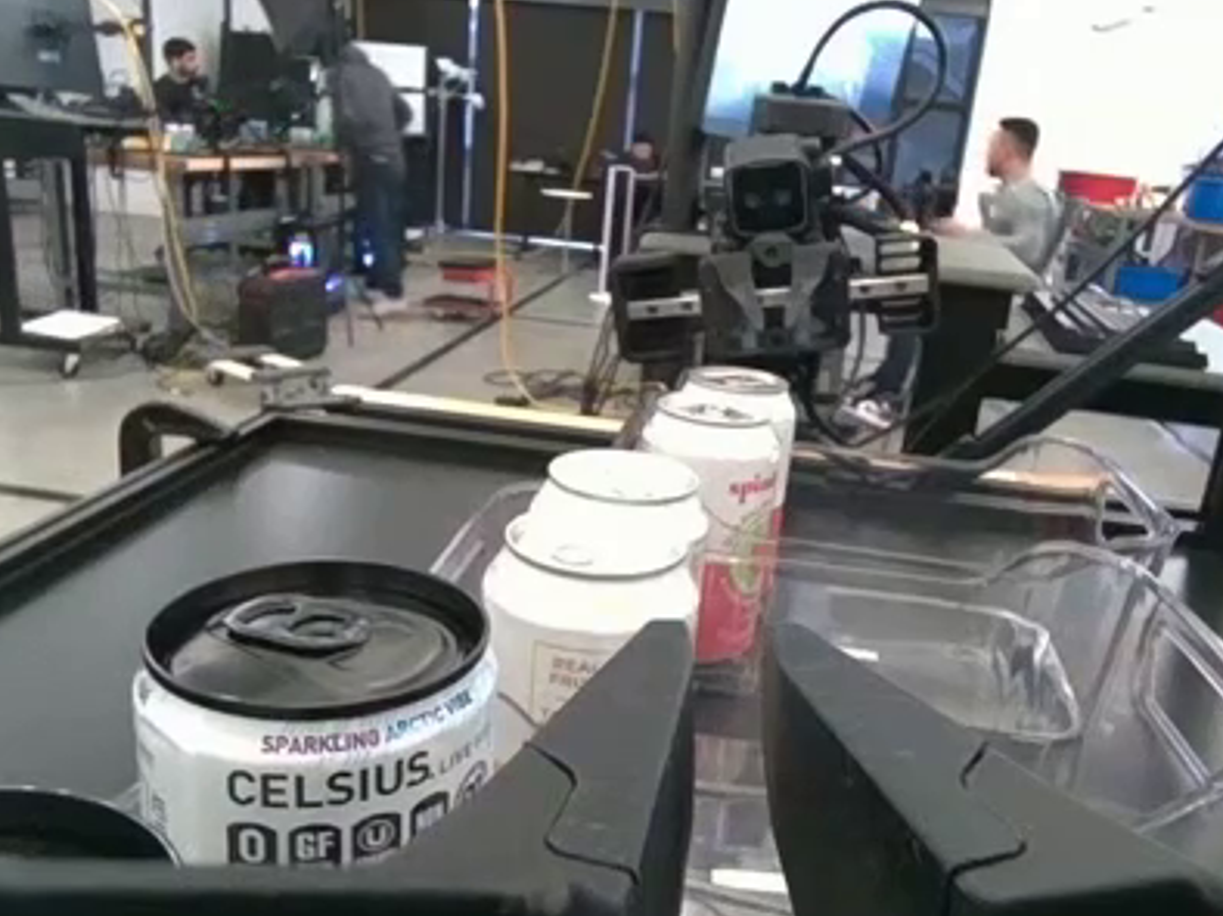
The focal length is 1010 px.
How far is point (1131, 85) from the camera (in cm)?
354.0
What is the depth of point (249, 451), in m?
0.78
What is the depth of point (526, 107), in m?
4.21
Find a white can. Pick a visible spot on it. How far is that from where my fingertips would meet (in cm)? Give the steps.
Where the fingertips would meet: pixel (744, 663), depth ~ 11.0 cm
White can: pixel (315, 684), depth ~ 15.3 cm
Ahead = object depth - fingertip depth = 15.3 - 11.0 = 4.3 cm
Right of the fingertips ~ -6.1 cm
Down from the fingertips ~ 1.1 cm
Total distance = sqrt(ahead**2 + right**2 + down**2) = sqrt(4.3**2 + (-6.1)**2 + 1.1**2) = 7.5 cm
